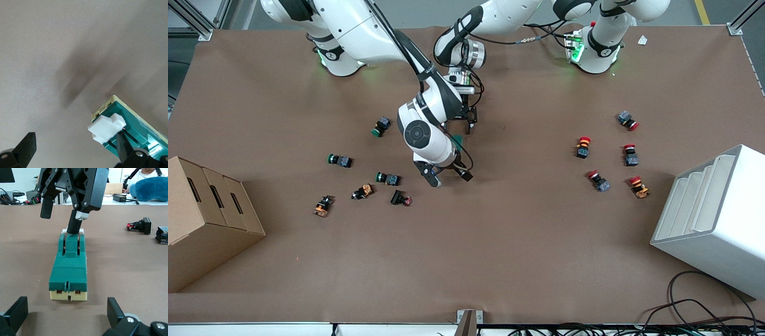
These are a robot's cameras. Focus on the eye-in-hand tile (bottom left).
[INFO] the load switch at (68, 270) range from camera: 0.166 m
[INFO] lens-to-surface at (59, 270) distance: 0.165 m
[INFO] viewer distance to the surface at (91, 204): 0.182 m
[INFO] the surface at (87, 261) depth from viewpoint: 0.241 m
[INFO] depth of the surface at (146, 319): 0.144 m
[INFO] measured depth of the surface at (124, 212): 0.589 m
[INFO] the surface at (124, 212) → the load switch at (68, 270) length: 0.501 m
